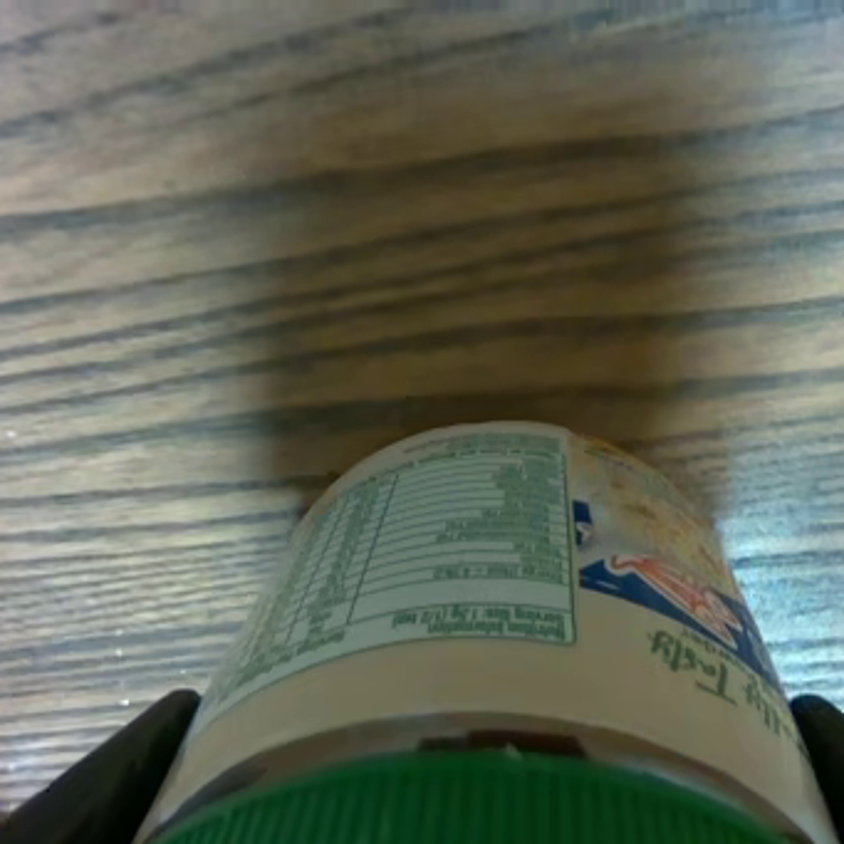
Query: tool tip to the jar seen at (503, 830), distance please
Give it in centimetres.
Result: About 4.2 centimeters
Query: How much lateral travel brings the tool tip in line with the printed label seen at (503, 607), in centimetres?
Result: Left 0.1 centimeters
